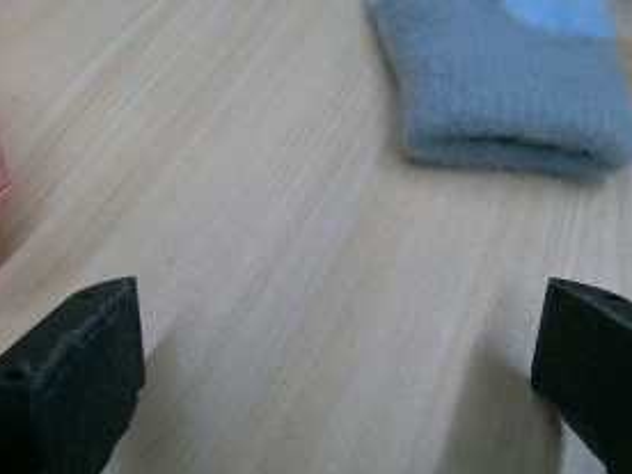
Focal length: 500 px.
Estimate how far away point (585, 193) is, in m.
0.127
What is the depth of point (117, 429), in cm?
7.8
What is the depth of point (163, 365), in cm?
10.6
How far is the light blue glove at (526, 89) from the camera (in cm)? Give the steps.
Actual span ~ 5.8 cm
Opposite edges: (401, 89), (626, 89)
Span in pixels = 626 - 401 = 225 px
Distance = focal length * actual span / span in pixels = 500 * 5.8 / 225 = 12.9 cm
